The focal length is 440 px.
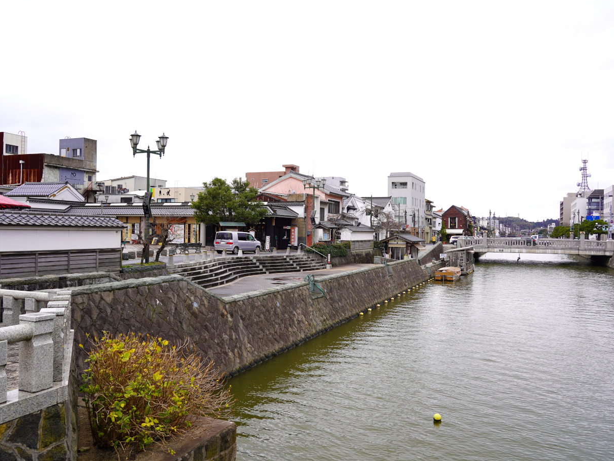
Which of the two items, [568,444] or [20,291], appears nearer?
[20,291]

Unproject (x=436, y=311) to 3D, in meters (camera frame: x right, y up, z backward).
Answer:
(8.57, -5.33, -28.91)

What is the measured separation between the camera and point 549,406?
13.0m

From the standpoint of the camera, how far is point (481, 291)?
3819cm

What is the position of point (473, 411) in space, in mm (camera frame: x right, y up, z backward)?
(4743, -5173, -12539)

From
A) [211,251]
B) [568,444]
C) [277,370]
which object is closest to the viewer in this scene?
[568,444]

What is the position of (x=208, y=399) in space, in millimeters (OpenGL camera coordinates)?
(-1908, -3252, -8481)

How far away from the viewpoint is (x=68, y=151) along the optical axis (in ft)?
200

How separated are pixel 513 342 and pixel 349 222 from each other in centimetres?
3358

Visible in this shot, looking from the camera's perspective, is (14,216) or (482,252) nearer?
(14,216)

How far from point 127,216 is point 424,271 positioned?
31.7 m

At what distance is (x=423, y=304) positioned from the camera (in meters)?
31.9

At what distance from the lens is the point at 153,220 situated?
43.3 m

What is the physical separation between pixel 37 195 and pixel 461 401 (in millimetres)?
35159

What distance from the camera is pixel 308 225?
1776 inches

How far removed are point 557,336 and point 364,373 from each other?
463 inches

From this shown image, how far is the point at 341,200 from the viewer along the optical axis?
57.7m

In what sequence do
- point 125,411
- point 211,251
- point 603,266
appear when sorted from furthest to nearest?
point 603,266 → point 211,251 → point 125,411

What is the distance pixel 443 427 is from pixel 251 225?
31609mm

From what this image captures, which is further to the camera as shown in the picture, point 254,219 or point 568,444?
point 254,219

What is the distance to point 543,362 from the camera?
1726 cm

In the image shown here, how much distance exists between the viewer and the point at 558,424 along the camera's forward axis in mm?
11804

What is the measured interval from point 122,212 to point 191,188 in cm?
2378
